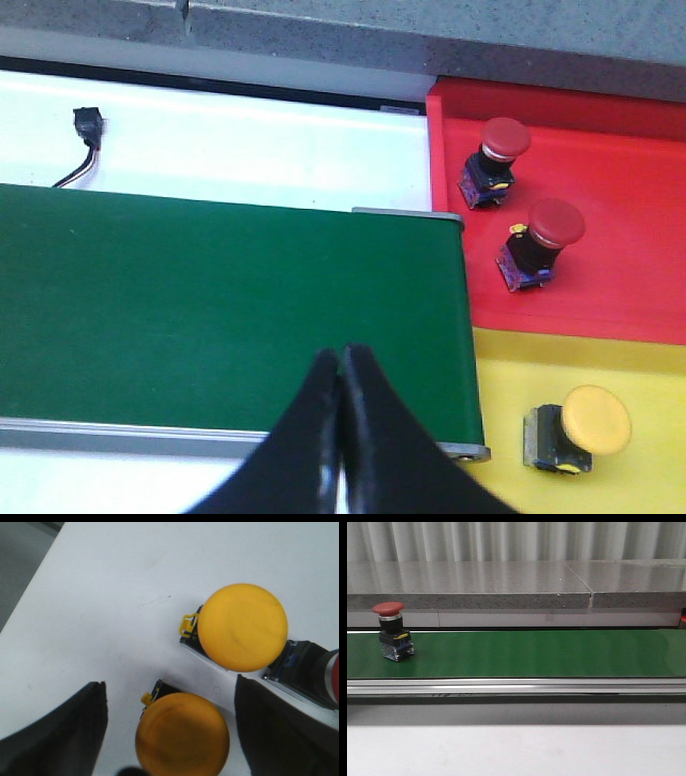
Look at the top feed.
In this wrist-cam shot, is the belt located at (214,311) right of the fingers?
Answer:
no
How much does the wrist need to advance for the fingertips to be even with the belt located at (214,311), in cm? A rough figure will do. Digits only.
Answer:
18
